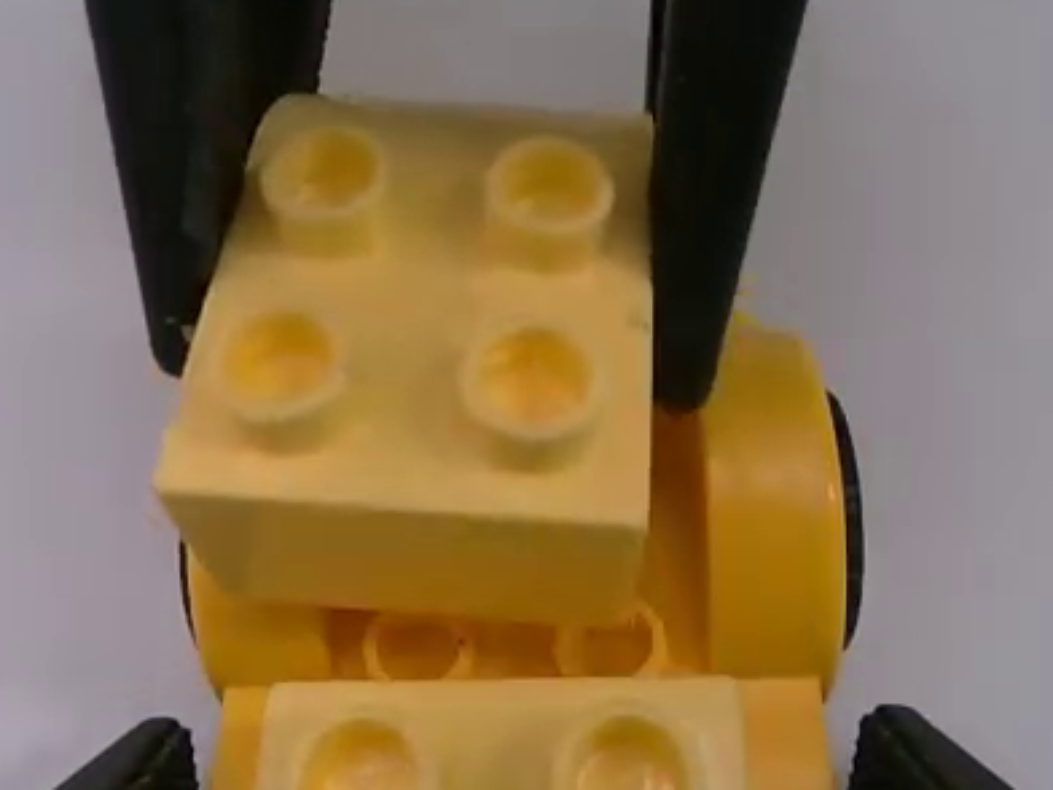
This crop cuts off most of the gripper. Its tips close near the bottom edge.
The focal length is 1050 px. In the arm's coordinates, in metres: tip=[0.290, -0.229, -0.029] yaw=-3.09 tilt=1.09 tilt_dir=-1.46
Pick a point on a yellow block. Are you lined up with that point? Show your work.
Yellow block: pixel (409, 433)
Where the gripper would land if it went straight down: (530, 772)
Error right in the image ≈ -0.004 m
Error up in the image ≈ 0.009 m
Image right, in the arm's axes = (cos(yaw), sin(yaw)) = (cos(-3.09), sin(-3.09)) = (-0.999, -0.052)
Image up, in the arm's axes = (-sin(yaw), cos(yaw)) = (0.052, -0.999)
Move = error right × image right + error up × image up = -0.004 × (-0.999, -0.052) + 0.009 × (0.052, -0.999) = (0.004, -0.009) m
Target = tip + move = (0.290, -0.229) + (0.004, -0.009) = (0.294, -0.238) m
Length of the move = √(0.004² + (-0.009)²) = 0.010 m
Lined up (within 0.02 m)? 0.010 < 0.02, so yes
